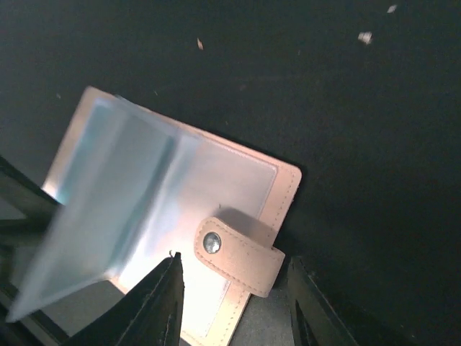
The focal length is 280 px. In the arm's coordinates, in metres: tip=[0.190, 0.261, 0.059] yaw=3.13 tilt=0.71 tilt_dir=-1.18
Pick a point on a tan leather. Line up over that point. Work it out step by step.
Tan leather: pixel (252, 264)
Spot straight below the gripper: (262, 260)
Gap right in the image ≈ -0.004 m
Gap up in the image ≈ -0.002 m
Image right, in the arm's axes = (cos(yaw), sin(yaw)) = (cos(3.13), sin(3.13)) = (-1.000, 0.012)
Image up, in the arm's axes = (-sin(yaw), cos(yaw)) = (-0.012, -1.000)
Move = gap right · image right + gap up · image up = -0.004 · (-1.000, 0.012) + (-0.002) · (-0.012, -1.000) = (0.004, 0.002) m
New position = tip + move = (0.190, 0.261) + (0.004, 0.002) = (0.194, 0.263) m
Length of the move = √(0.004² + 0.002²) = 0.004 m
Lined up to begin with (within 0.02 m)? 0.004 < 0.02, so yes
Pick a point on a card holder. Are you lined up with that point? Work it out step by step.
Card holder: pixel (146, 183)
Spot straight below the gripper: (262, 260)
Gap right in the image ≈ -0.066 m
Gap up in the image ≈ 0.040 m
Image right, in the arm's axes = (cos(yaw), sin(yaw)) = (cos(3.13), sin(3.13)) = (-1.000, 0.012)
Image up, in the arm's axes = (-sin(yaw), cos(yaw)) = (-0.012, -1.000)
Move = gap right · image right + gap up · image up = -0.066 · (-1.000, 0.012) + 0.040 · (-0.012, -1.000) = (0.066, -0.041) m
New position = tip + move = (0.190, 0.261) + (0.066, -0.041) = (0.256, 0.220) m
Length of the move = √(0.066² + (-0.041)²) = 0.078 m
Lined up (within 0.02 m)? 0.078 ≥ 0.02, so no
